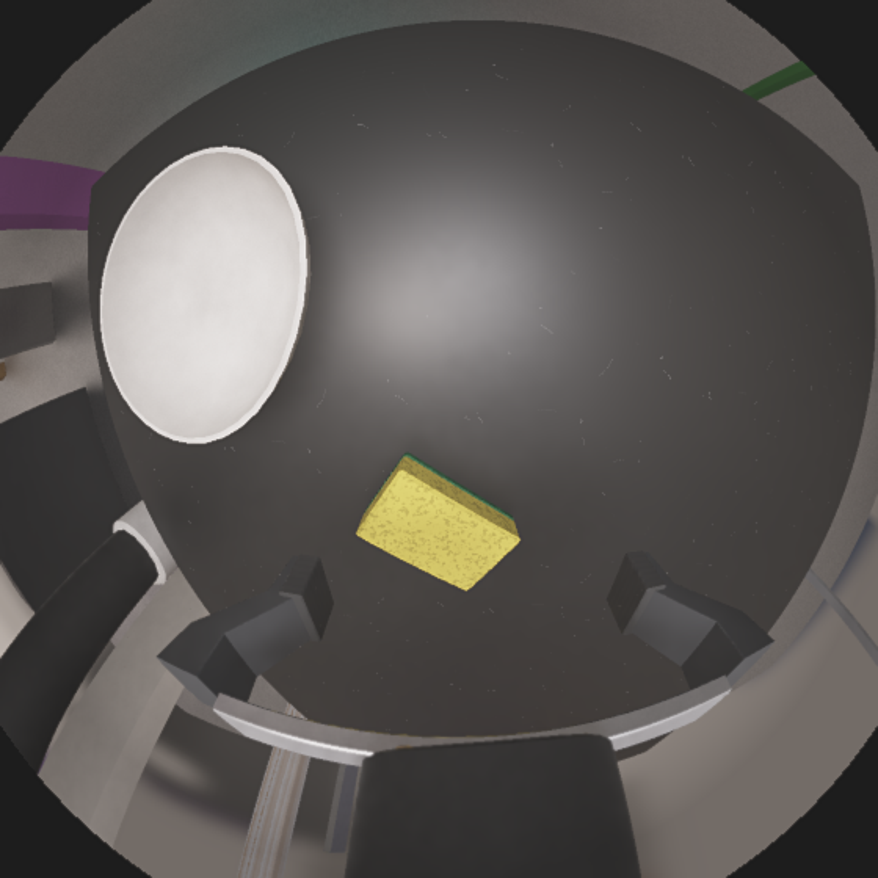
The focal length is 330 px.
(1) Relative to my fingertips, how far to the side is the sponge at [438, 524], in millimeters? No need to be exact. Leave out the unit. Positive means left.
Solution: +16
(2) Left or right: where is the bowl at [206, 293] relative to the jaws?
Solution: left
(3) How far forward must the end effector still travel before its fingertips draw level with the bowl at [206, 293], in millimeters? No need to be exact. Leave out the unit.
Solution: 103
(4) Project the fingertip-to-sponge at [438, 524] vector onto the approach axis: how long is it, in millimeters? No need to be exact. Leave out the unit.
Solution: 79
(5) How far past the fingertips, in the pointing direction, is the point at [413, 295], in millimeters? No need to be exact. Leave out the unit.
Solution: 108
